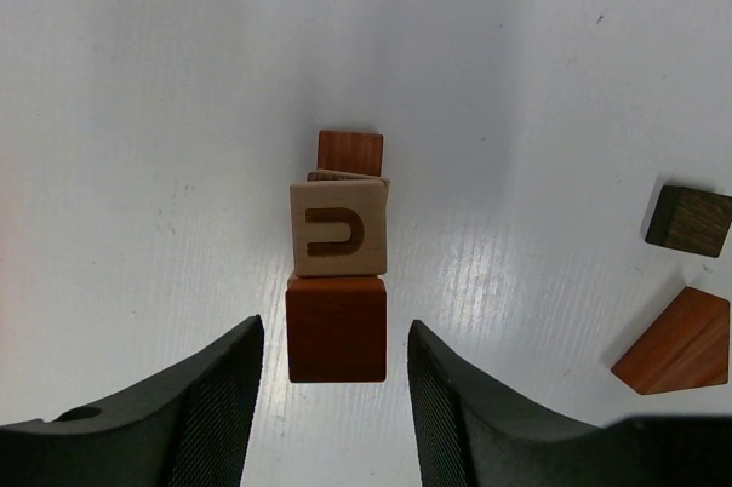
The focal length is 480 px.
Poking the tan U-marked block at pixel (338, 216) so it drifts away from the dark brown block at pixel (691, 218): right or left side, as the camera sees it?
right
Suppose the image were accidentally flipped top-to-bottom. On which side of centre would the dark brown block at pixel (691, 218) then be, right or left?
right
